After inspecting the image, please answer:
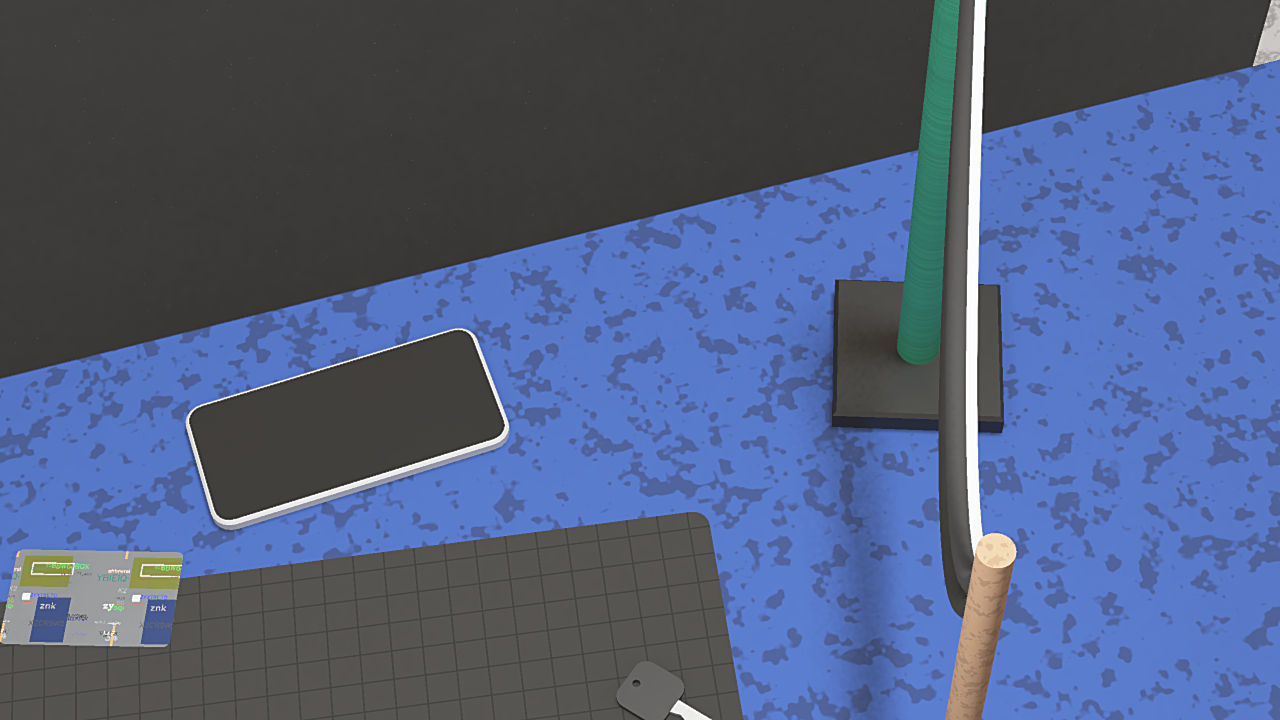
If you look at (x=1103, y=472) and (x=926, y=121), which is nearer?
(x=926, y=121)

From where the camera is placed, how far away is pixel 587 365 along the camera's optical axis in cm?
128.1

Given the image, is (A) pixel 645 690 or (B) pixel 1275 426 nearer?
(A) pixel 645 690

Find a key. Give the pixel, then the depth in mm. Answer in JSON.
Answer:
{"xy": [654, 694], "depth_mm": 1168}

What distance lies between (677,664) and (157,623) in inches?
10.33

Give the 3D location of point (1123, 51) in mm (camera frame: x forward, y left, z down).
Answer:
(1746, -353, -226)

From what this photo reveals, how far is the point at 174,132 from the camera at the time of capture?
1.53 metres

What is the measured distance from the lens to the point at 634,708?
1.16m

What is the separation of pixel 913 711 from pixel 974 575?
14.94 inches

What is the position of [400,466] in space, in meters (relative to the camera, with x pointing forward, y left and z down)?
(1.239, 0.124, 0.055)

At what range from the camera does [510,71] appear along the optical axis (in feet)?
5.16

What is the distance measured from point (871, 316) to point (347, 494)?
29.3cm

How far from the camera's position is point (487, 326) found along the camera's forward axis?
1297 millimetres

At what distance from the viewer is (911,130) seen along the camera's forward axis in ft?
5.74

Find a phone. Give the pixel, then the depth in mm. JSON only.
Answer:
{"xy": [346, 428], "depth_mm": 1253}

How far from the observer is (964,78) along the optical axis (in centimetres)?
97.9

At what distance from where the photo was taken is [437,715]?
116.8cm

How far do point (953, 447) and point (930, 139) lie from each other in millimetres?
200
